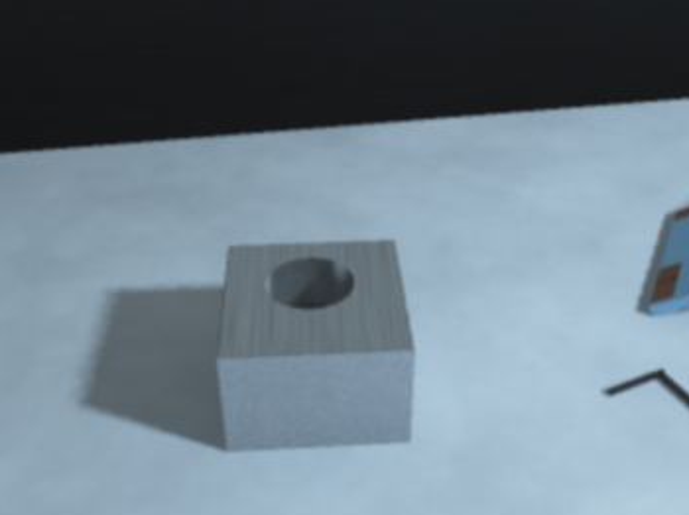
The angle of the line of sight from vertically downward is 56°.
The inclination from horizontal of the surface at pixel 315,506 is 0°.
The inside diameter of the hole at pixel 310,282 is 33 millimetres.
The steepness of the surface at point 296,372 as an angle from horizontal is 90°.
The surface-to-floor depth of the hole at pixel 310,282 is 22 millimetres.
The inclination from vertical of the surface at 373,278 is 90°.
